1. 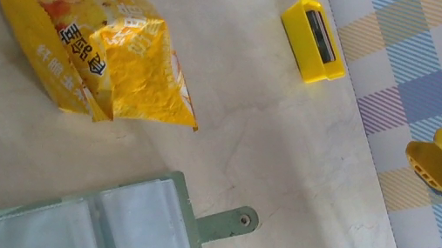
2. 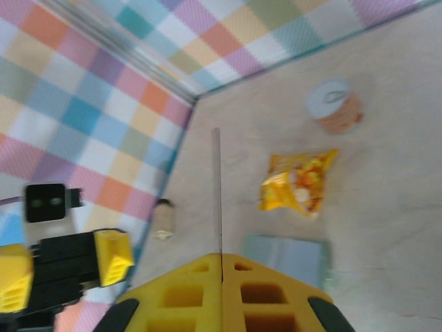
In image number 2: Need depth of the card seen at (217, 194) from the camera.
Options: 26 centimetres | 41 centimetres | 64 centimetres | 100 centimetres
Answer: 64 centimetres
